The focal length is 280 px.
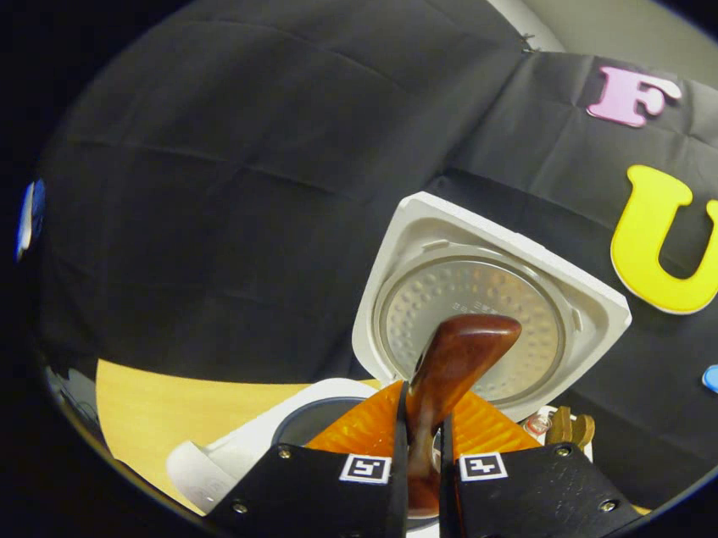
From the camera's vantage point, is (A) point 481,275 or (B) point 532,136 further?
(B) point 532,136

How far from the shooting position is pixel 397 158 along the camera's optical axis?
67.7cm

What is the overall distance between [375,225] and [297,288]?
30.9cm

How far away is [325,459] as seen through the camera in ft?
0.224

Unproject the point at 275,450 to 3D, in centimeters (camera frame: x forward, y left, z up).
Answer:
(7.1, 3.4, -6.9)

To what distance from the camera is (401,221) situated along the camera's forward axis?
0.672ft

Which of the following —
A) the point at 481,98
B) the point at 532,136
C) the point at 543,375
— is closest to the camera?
the point at 543,375

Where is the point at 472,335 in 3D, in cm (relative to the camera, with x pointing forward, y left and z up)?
(8.1, -3.6, -2.5)

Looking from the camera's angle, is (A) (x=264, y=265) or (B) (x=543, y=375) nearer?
(B) (x=543, y=375)

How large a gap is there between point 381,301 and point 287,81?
0.585 m

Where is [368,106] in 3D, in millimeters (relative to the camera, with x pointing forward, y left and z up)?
(571, 3, 457)

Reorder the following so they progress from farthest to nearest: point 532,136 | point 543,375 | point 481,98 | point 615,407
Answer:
point 481,98 → point 532,136 → point 615,407 → point 543,375

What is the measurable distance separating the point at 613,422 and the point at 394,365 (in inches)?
21.04

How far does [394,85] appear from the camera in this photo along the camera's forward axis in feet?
1.804

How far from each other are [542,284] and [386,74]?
0.681 metres

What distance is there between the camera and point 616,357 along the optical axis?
0.329m

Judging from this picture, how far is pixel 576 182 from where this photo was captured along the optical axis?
0.421 metres

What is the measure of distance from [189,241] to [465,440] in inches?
28.00

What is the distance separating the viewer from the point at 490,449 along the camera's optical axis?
0.232 ft

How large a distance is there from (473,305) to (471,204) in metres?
0.513

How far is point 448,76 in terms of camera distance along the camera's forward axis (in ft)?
1.820

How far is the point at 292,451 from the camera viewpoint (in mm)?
72

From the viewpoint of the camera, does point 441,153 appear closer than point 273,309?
Yes
